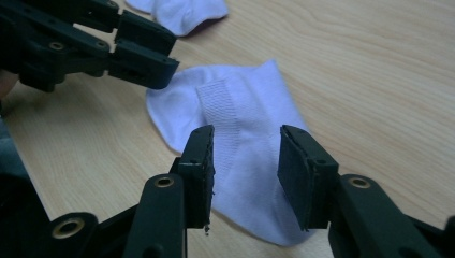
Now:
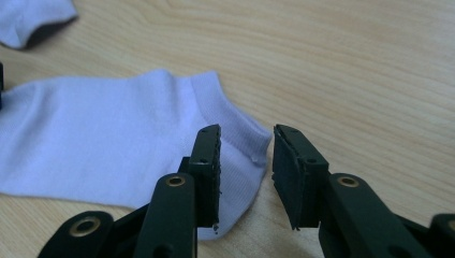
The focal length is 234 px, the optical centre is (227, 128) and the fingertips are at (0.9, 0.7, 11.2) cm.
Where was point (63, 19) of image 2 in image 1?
[219, 17]
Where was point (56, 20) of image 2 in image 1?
[214, 17]
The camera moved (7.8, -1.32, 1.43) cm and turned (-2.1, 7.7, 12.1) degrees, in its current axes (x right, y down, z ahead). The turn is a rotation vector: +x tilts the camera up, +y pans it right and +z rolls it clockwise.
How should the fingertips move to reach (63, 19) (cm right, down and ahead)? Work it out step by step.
Same point in image 1: (219, 17)
Lens distortion: small
Corrected for the turn = (219, 17) rotated by (2.1, -7.7, -12.1) degrees = (162, 12)
Parallax in x = 162 - 63 = 99 px
Pixels from centre = 162 - 227 = -65 px
Depth = (focal length · move right - pixels from centre · move ahead) / parallax = (234 · 7.8 - (-65) · 1.43) / 99 = (1825.2 - (-92.95)) / 99 = 1918.15 / 99 = 19.4 cm
Right of the camera = (x - centre x) · depth / focal length = (63 - 227) · 19.4 / 234 = -13.6 cm
Down from the camera = (y - centre y) · depth / focal length = (19 - 128) · 19.4 / 234 = -9.0 cm
Offset = (right, down, depth) - fingertips = (-13.6, -9.0, 19.4) - (0.9, 0.7, 11.2) = (-14.5, -9.7, 8.2) cm
Between the fingers? no
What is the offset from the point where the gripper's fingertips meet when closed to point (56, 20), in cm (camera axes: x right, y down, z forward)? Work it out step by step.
Same point in image 1: (214, 17)
Lens distortion: small
Corrected for the turn = (214, 17) rotated by (2.1, -7.7, -12.1) degrees = (157, 12)
Parallax in x = 157 - 56 = 101 px
Pixels from centre = 157 - 227 = -70 px
Depth = (focal length · move right - pixels from centre · move ahead) / parallax = (234 · 7.8 - (-70) · 1.43) / 101 = (1825.2 - (-100.1)) / 101 = 1925.3 / 101 = 19.1 cm
Right of the camera ≈ -14.1 cm
Down from the camera ≈ -8.9 cm
Offset = (right, down, depth) - fingertips = (-14.1, -8.9, 19.1) - (0.9, 0.7, 11.2) = (-15.0, -9.6, 7.9) cm
Between the fingers? no
